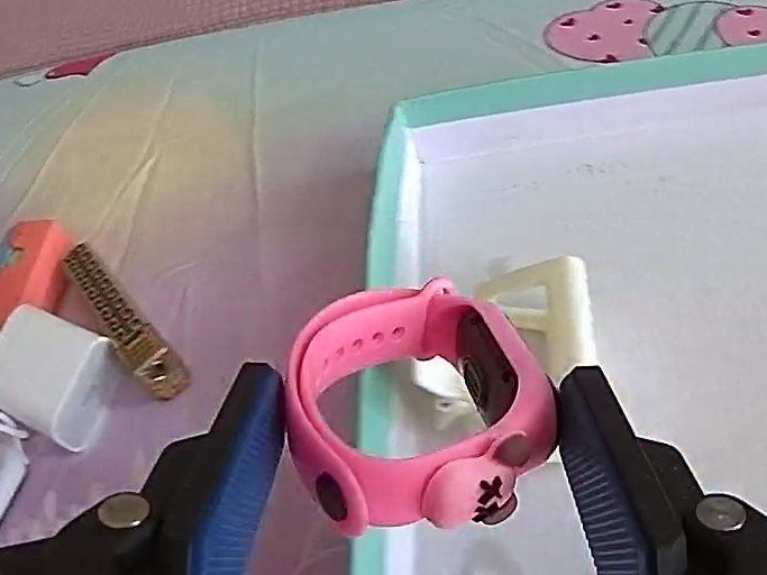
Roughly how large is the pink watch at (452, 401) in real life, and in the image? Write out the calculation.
Physical size ≈ 4.5 cm
Edges: (286, 417), (552, 393)
Apparent size = √((552 - 286)² + (417 - 393)²) = 267 px
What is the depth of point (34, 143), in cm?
35.1
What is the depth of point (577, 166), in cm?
25.1
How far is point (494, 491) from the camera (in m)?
0.10
